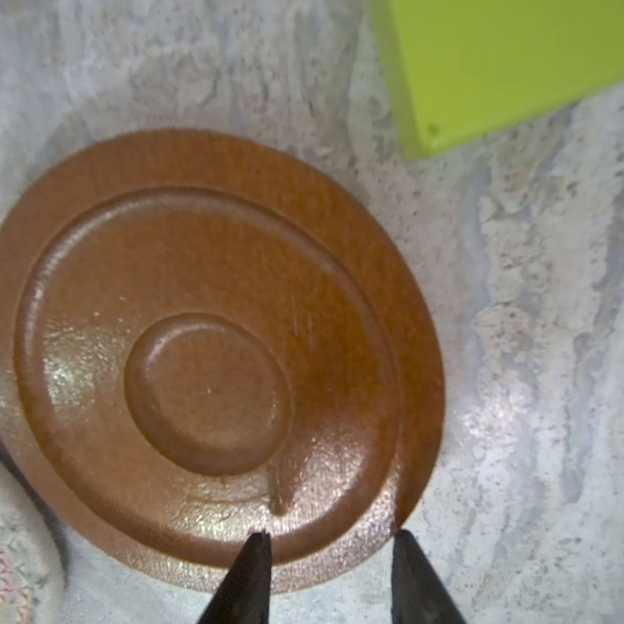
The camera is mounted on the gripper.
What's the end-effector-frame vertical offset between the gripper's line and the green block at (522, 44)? up by 3.7 in
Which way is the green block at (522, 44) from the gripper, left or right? right
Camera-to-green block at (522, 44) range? 1.9 in
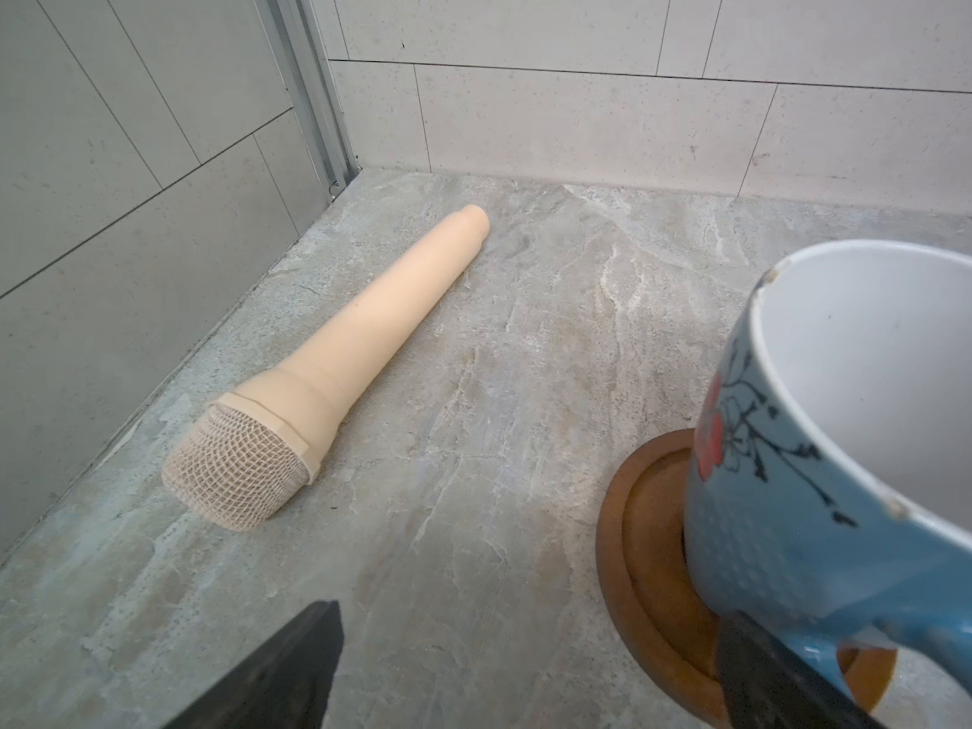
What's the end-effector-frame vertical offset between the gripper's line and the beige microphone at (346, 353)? up by 0.4 in
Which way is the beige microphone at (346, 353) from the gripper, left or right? left
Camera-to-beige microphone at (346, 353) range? 7.7 in
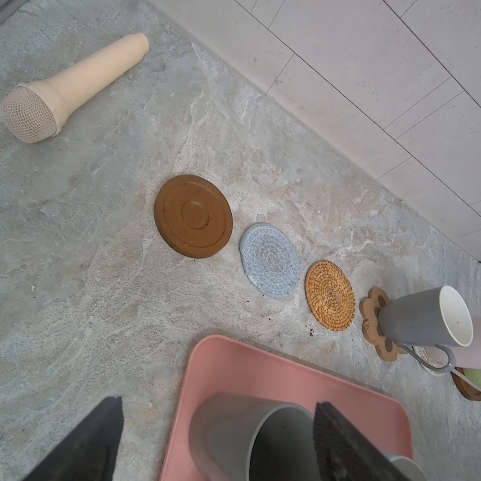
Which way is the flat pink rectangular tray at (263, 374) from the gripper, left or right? right
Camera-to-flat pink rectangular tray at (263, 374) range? 13.2 in
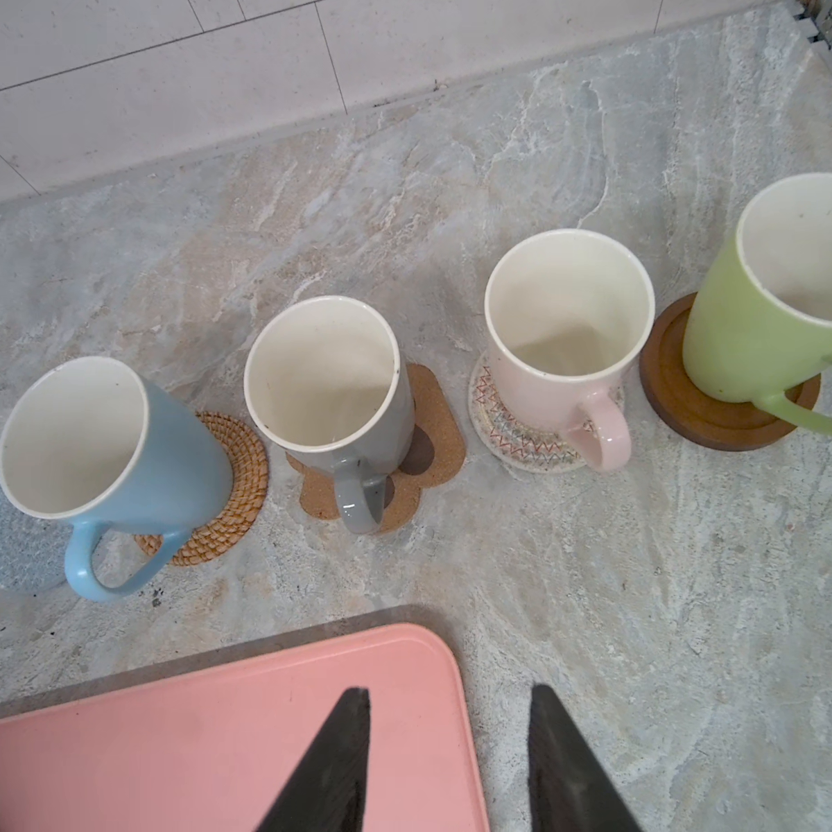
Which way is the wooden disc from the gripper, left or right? right
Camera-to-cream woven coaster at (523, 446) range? 12.5 in
